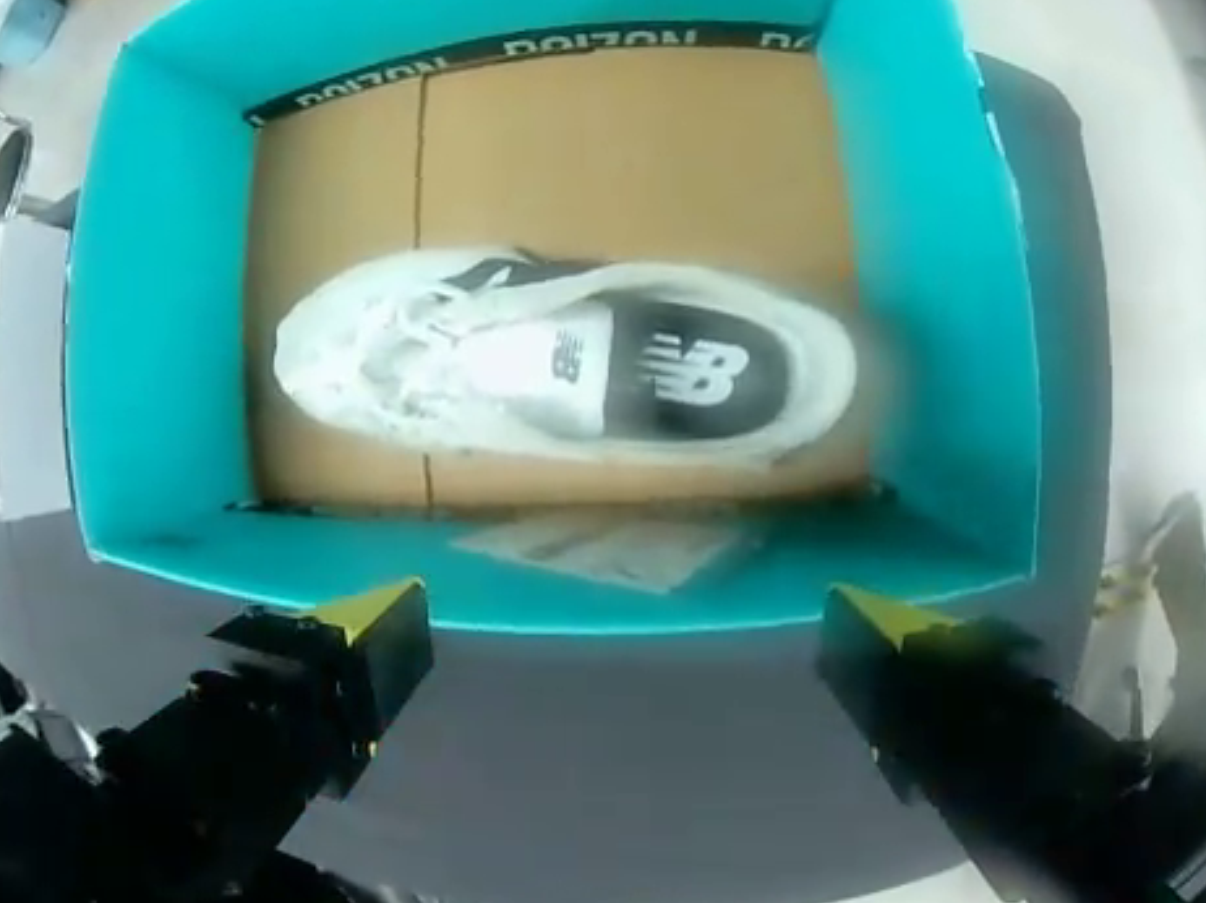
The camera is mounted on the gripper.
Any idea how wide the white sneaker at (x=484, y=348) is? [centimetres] Close to 7.3 cm.
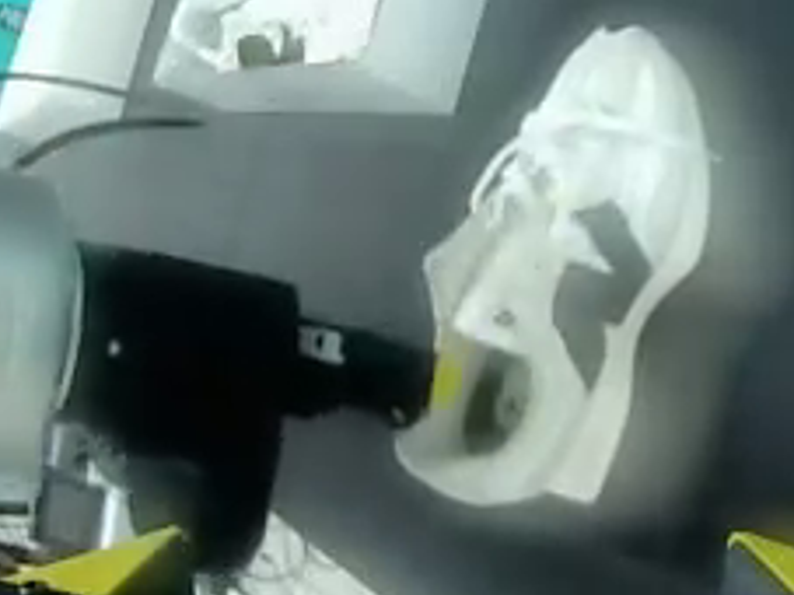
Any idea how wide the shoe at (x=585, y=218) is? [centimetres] Close to 11.7 cm.
